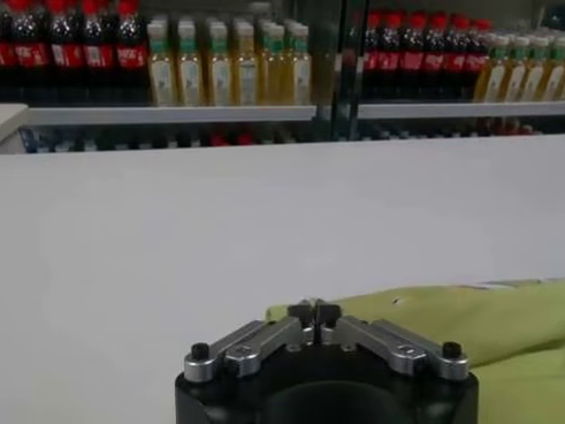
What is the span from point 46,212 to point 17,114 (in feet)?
1.38

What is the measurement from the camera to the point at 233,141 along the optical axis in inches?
45.53

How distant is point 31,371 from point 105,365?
4.0 centimetres

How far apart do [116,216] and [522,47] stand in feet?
4.19

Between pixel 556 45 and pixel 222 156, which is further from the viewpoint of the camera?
pixel 556 45

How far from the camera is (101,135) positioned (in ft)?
3.78

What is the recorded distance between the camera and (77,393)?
20.6 centimetres

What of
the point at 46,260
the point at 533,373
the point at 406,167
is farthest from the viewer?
the point at 406,167

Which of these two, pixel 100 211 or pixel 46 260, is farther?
pixel 100 211

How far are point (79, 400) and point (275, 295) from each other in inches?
5.35

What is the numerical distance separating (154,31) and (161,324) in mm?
871

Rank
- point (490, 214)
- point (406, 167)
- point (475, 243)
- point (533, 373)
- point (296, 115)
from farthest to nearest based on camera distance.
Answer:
point (296, 115)
point (406, 167)
point (490, 214)
point (475, 243)
point (533, 373)

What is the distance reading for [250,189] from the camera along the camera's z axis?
0.43 meters

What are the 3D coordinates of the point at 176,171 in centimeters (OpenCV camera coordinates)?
(-12.9, -5.0, 46.7)

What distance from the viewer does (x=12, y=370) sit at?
0.714 ft

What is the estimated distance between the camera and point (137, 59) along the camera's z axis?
93.2 centimetres

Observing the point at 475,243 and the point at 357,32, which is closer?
the point at 475,243

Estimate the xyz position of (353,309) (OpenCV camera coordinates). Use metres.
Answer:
(0.050, 0.068, 0.264)

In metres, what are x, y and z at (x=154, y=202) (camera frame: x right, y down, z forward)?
(-0.132, -0.010, 0.396)

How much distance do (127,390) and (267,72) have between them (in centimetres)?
93.6

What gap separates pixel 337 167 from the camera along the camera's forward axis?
49.6cm

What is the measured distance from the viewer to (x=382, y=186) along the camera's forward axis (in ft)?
1.50

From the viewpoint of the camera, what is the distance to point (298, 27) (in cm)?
100.8
